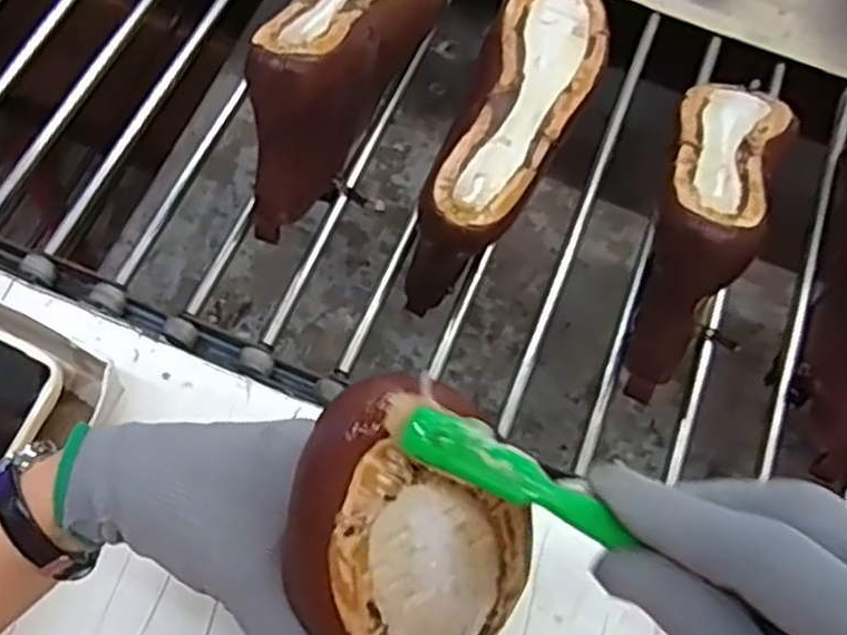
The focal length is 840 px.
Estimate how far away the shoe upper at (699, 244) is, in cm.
58.6
